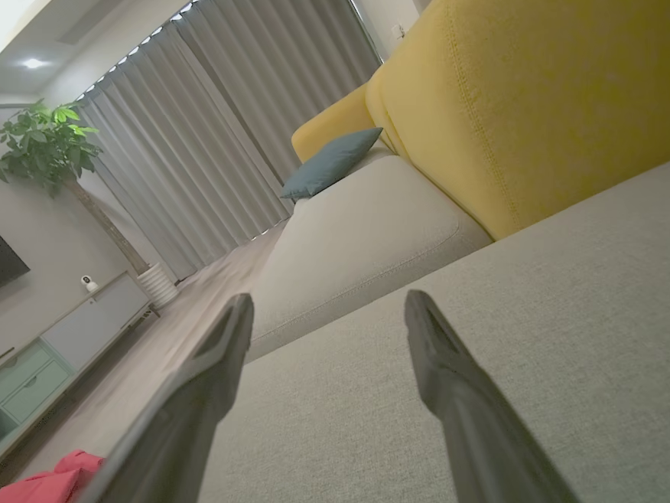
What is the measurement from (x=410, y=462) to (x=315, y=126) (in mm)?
2837

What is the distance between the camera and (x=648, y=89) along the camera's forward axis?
0.49 metres

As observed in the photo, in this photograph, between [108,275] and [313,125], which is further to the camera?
[108,275]

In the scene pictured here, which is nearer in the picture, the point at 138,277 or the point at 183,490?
the point at 183,490

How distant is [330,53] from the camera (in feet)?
11.41

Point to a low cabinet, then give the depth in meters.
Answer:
(9, 380), 1.900 meters

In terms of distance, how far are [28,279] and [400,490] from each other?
3.31 meters

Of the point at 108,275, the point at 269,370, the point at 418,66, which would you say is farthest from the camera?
the point at 108,275

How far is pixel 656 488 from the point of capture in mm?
169

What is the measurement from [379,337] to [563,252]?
195mm

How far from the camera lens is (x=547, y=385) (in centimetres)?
24.4

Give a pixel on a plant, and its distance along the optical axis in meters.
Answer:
(49, 144), 2.999 meters

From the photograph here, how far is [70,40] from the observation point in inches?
129.91

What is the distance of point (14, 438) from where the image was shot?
5.839 feet

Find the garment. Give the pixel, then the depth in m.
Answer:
(41, 492), 0.375 m

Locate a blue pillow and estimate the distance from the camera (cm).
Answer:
(330, 163), 176.3 cm

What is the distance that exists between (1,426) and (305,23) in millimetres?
3640

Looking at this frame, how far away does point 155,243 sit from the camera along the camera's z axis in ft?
13.54

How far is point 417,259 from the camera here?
2.139 feet

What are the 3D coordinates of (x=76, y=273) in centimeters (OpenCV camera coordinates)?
(-214.9, 18.3, 303.6)

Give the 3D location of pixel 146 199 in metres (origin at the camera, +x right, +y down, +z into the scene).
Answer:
(-2.003, -0.551, 3.974)
